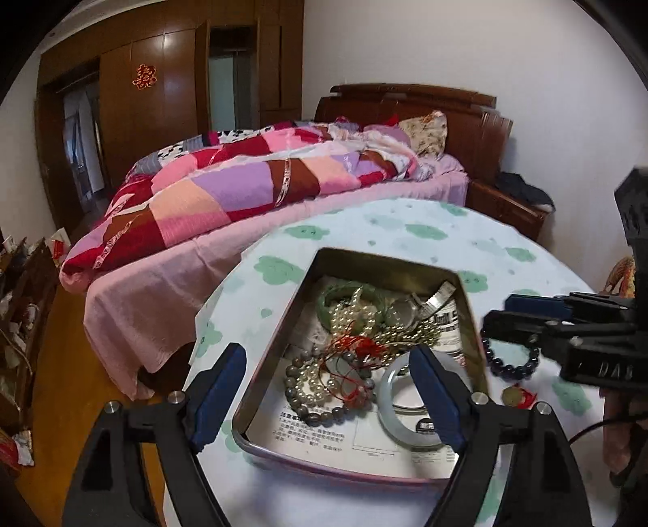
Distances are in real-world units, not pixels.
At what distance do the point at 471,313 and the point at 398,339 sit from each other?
66mm

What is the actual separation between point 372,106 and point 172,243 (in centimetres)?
204.1

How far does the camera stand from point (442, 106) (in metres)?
1.311

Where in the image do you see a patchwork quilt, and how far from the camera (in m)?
(251,182), 0.721 m

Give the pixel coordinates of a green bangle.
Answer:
[344, 292]

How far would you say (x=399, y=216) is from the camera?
409 mm

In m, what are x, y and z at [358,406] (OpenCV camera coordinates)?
(0.022, 0.086, 0.154)

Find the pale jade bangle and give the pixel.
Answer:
(405, 410)

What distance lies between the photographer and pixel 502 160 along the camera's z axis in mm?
1271

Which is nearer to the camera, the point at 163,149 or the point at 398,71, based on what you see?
the point at 163,149

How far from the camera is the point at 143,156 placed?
202.2cm

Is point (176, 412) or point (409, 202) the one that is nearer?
point (176, 412)

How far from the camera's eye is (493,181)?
1221mm

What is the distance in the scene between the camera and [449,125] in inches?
51.47

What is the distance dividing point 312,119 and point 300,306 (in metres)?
3.329

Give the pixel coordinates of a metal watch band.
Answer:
[439, 295]

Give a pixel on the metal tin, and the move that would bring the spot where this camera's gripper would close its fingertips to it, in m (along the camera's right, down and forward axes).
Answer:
(275, 336), offset (-0.034, 0.003, 0.029)

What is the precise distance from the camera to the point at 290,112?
9.194 feet

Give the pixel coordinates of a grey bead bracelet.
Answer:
(324, 401)

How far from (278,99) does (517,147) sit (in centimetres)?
280.4

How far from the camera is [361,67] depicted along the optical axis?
72.74 inches

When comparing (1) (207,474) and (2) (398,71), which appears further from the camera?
(2) (398,71)

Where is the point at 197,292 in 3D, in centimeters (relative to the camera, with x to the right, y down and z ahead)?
(-37.0, 3.7, 64.9)
